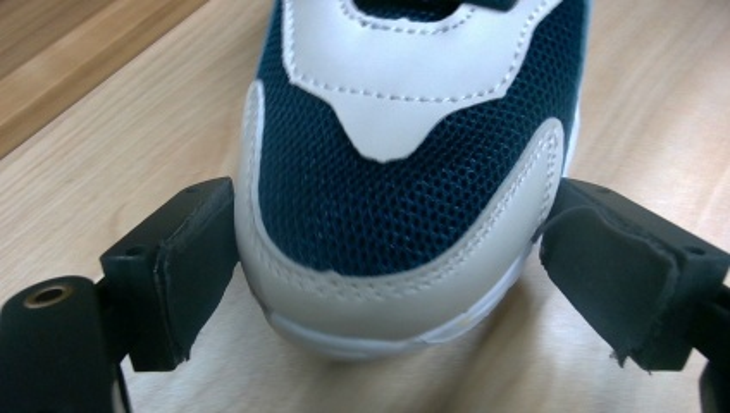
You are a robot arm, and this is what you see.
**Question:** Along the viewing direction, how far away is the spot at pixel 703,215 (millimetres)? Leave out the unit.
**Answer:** 112

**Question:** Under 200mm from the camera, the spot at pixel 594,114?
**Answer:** yes

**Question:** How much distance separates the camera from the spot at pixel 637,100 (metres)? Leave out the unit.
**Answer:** 0.131

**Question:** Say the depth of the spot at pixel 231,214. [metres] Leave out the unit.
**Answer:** 0.087

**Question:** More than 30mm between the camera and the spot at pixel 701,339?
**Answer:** yes

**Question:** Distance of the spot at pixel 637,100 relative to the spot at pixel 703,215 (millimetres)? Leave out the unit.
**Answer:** 45

